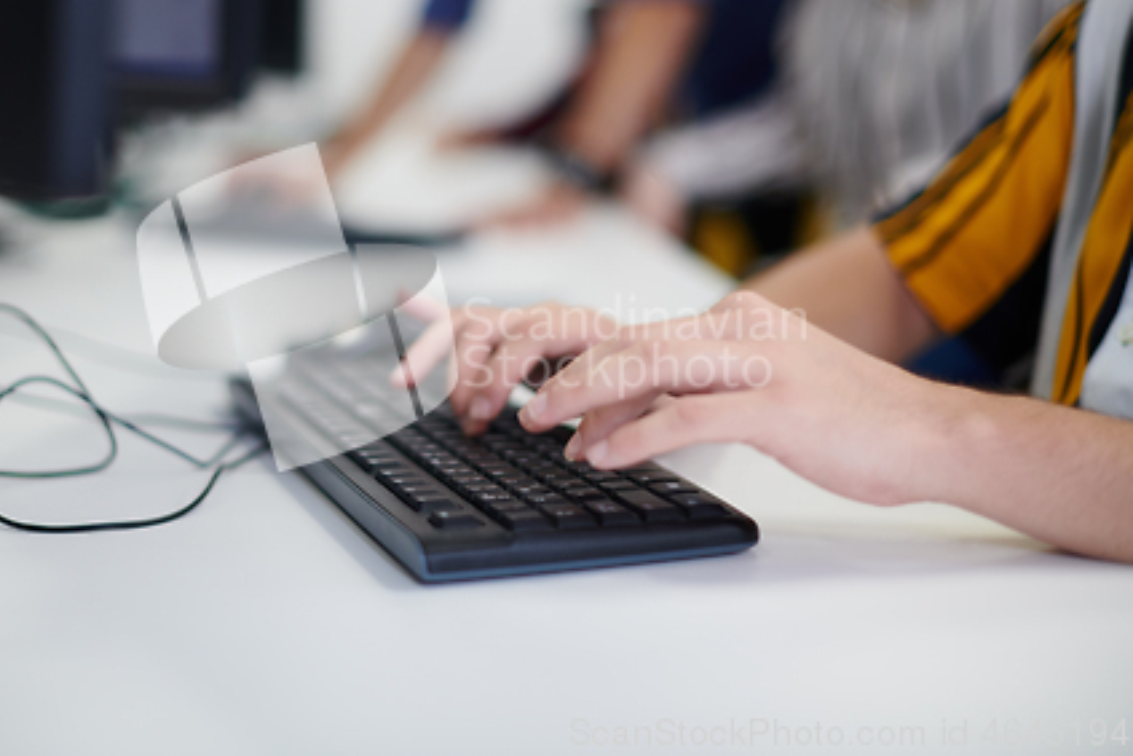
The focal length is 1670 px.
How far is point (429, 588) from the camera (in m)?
0.758
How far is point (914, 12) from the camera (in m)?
1.909
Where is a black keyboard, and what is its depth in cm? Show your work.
Location: (496, 489)
Edge pixels: (239, 408), (753, 542)
Apparent span = √((753 − 239)² + (542 − 408)²) = 531 px
Actual span ≈ 25.5 cm
Depth = focal length × actual span / apparent span = 1670 × 25.5 / 531 = 80.2 cm
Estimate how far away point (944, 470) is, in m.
0.803
